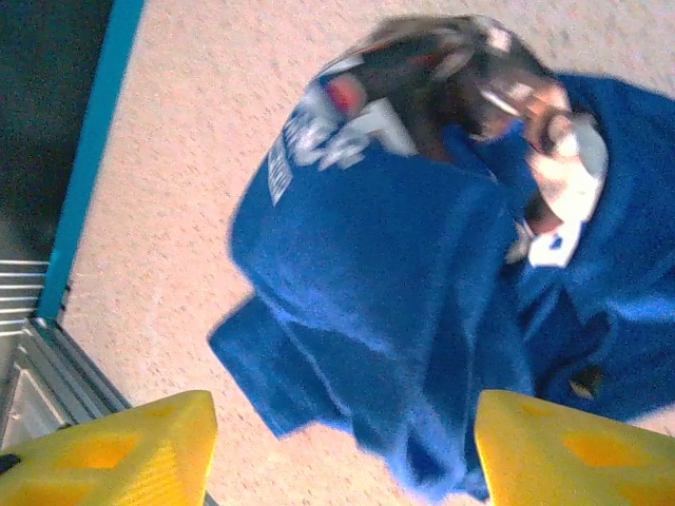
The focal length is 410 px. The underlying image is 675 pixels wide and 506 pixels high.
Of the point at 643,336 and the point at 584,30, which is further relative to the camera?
the point at 584,30

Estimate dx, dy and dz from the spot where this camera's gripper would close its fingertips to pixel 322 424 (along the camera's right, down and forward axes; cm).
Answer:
(-1.4, 9.2, 21.8)

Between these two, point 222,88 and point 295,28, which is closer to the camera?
point 295,28

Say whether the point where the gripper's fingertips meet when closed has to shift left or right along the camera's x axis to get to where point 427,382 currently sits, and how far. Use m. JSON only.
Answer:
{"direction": "right", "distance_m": 0.028}

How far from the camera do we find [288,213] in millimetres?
156

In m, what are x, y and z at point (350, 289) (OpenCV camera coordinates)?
(0.004, 0.011, 0.141)

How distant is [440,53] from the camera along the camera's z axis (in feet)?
0.518

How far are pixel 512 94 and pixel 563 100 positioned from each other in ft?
0.077

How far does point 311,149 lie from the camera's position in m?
0.152

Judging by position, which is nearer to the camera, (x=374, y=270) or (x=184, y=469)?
(x=184, y=469)

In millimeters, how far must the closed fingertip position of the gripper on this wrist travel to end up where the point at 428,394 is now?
53

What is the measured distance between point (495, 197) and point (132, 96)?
0.457 metres

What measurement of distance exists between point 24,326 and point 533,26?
0.695 meters

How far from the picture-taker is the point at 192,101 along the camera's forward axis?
15.92 inches

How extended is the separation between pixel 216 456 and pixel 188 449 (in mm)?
336

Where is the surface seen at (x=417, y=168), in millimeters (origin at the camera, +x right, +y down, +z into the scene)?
(27, -31, 142)

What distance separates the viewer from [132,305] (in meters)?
0.448

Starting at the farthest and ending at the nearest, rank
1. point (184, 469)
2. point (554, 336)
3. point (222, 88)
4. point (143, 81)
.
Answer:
point (143, 81) > point (222, 88) > point (554, 336) > point (184, 469)

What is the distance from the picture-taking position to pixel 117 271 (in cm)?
46.4

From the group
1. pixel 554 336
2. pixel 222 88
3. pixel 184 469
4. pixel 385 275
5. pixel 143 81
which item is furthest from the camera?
pixel 143 81

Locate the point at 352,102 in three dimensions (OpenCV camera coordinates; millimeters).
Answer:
(5, -57, 151)

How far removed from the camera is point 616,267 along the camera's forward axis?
0.667 ft

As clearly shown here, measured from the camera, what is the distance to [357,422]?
147mm

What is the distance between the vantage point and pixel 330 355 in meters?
0.158

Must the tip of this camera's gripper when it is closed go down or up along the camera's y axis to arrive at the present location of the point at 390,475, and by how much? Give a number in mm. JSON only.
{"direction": "down", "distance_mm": 116}

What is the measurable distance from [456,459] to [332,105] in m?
0.135

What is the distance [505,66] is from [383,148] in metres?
0.064
